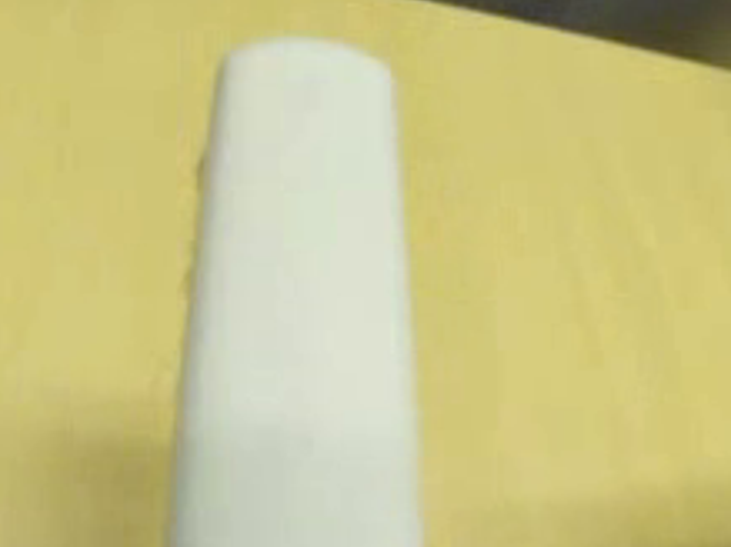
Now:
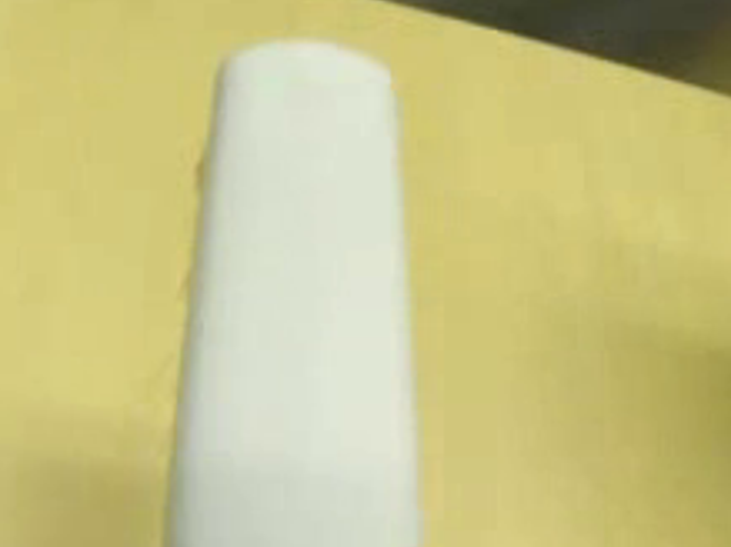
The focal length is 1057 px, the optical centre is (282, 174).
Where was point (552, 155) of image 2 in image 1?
[559, 149]
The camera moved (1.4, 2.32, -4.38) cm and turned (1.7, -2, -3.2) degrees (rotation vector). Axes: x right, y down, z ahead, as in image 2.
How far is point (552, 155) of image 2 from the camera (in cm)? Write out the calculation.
In image 1: (559, 149)
Lens distortion: small
With the camera's turn undone = (559, 149) rotated by (-1.7, 2, 3.2) degrees = (599, 197)
Parallax in x = 599 - 552 = 47 px
Pixels from centre = 599 - 282 = 317 px
Depth = (focal length · move right - pixels from centre · move ahead) / parallax = (1057 · 1.4 - 317 · (-4.38)) / 47 = (1479.8 - (-1388.46)) / 47 = 2868.26 / 47 = 61.0 cm
